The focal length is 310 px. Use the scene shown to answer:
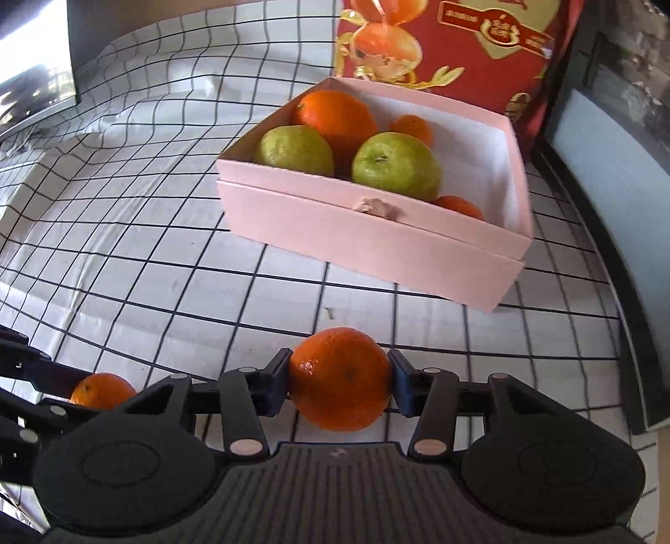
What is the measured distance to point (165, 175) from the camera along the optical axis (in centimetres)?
27.5

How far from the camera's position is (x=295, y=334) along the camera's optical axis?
0.618 feet

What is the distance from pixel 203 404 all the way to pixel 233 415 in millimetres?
21

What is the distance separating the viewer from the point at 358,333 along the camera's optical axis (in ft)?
0.407

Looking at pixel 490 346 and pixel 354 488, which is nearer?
pixel 354 488

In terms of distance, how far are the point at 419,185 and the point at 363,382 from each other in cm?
13.3

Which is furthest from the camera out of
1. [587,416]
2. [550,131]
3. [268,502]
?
[550,131]

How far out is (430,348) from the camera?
18.2cm

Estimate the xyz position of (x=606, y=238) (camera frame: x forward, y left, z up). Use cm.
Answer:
(21.1, -25.0, 4.4)

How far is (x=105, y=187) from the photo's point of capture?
277 mm

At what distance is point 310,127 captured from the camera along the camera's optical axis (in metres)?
0.205

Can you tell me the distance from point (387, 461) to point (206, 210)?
24.8 centimetres

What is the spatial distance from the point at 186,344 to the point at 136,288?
0.236ft

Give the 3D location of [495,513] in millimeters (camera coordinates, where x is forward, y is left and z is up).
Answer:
(36, -26, -37)

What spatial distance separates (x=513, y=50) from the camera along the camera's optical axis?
0.218m

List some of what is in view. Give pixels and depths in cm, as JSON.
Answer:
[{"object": "pink box", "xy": [377, 234], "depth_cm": 17.9}]

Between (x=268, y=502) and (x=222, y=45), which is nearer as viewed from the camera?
(x=268, y=502)

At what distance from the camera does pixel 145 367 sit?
6.94 inches
